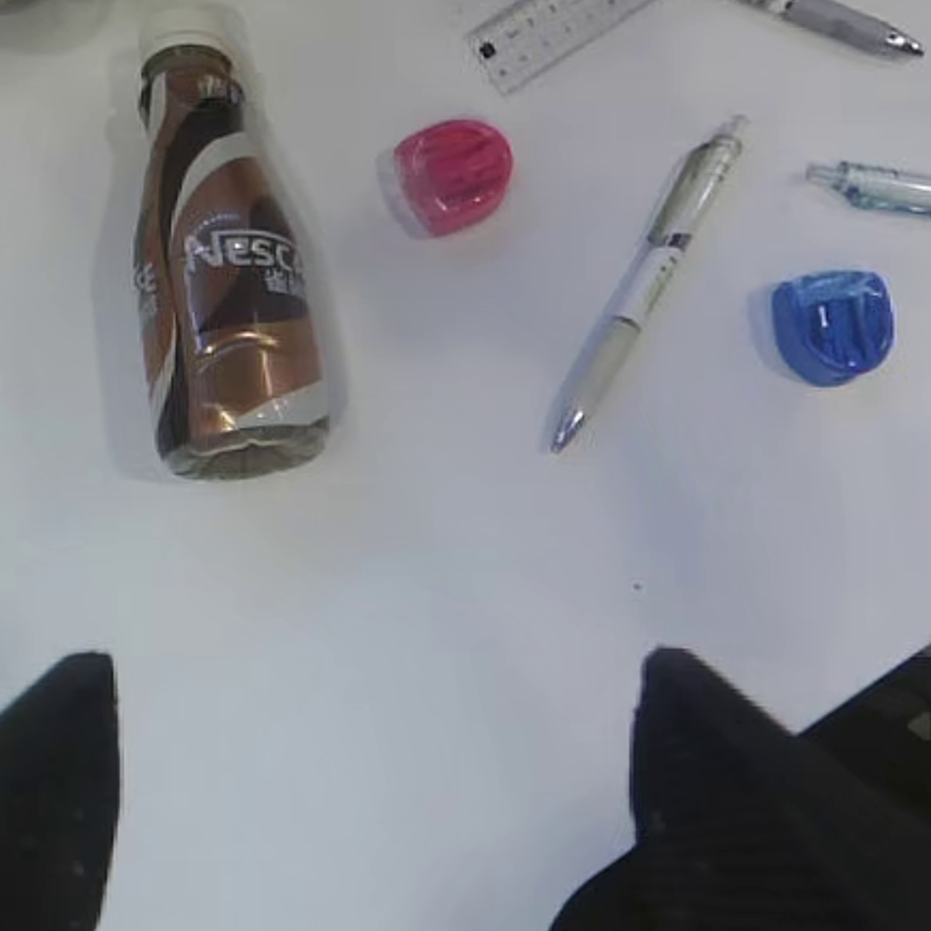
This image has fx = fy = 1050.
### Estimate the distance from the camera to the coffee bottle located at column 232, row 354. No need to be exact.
about 0.33 meters

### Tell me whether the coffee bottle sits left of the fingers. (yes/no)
yes

